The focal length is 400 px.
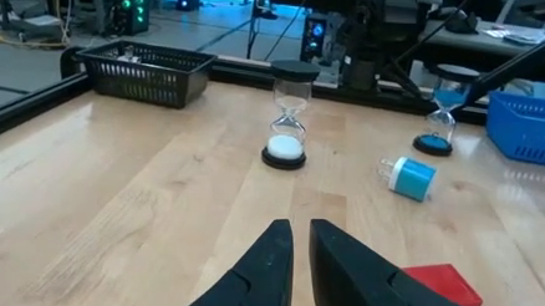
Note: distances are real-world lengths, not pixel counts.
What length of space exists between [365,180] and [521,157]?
8.85 inches

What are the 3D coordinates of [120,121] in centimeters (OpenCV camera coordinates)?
(-17.6, -3.7, 45.9)

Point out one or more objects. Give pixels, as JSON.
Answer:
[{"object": "red block", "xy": [442, 286]}]

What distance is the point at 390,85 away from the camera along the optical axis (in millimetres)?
659

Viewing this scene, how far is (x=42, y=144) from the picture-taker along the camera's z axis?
387 millimetres

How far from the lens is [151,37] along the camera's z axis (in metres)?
4.233

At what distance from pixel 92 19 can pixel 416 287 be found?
4.884m

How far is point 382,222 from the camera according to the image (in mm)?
339

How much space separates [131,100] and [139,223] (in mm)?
271

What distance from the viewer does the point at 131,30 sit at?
4.484 m

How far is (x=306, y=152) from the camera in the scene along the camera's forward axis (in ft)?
1.456

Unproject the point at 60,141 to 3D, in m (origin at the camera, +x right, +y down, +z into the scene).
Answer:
(-0.213, -0.012, 0.397)

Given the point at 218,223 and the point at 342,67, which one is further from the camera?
the point at 342,67

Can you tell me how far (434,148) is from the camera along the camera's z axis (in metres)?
0.479

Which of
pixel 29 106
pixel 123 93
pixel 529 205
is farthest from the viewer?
pixel 123 93

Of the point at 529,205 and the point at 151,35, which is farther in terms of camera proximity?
the point at 151,35

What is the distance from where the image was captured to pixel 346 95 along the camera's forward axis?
2.021 ft

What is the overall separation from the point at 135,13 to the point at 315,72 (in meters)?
4.605
